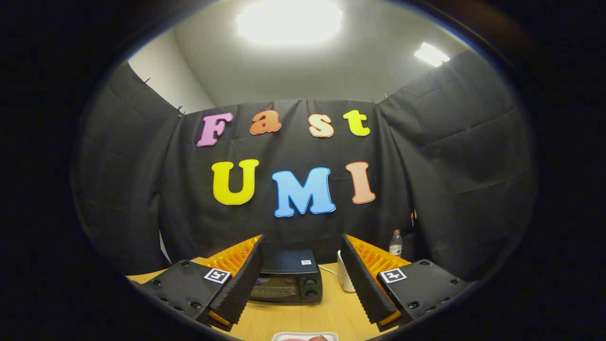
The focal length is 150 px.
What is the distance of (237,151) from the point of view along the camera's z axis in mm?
927

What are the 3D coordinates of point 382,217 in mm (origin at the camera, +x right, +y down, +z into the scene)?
(483, 327, 853)

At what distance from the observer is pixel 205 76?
1.33 metres

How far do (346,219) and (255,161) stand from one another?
0.69 m

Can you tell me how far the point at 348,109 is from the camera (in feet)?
3.65

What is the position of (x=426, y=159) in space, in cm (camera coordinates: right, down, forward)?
(72.3, -8.9, 70.7)

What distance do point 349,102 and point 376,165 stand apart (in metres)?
0.68

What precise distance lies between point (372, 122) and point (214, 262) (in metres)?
1.27

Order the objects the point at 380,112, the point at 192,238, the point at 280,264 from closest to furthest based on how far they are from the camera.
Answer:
the point at 280,264 → the point at 192,238 → the point at 380,112

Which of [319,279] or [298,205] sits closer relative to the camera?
[319,279]

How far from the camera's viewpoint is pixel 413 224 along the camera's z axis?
746mm

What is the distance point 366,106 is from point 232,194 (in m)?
1.29

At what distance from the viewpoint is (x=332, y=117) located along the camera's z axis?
3.526ft

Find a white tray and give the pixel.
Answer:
[305,336]

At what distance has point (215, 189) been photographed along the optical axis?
0.82 metres

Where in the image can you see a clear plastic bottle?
(396, 244)

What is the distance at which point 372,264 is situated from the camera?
82 millimetres

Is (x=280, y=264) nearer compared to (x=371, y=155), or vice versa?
(x=280, y=264)

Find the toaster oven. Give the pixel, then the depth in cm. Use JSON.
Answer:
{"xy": [289, 279], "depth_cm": 34.3}

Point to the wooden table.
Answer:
[303, 317]

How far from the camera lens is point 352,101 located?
115.2 centimetres
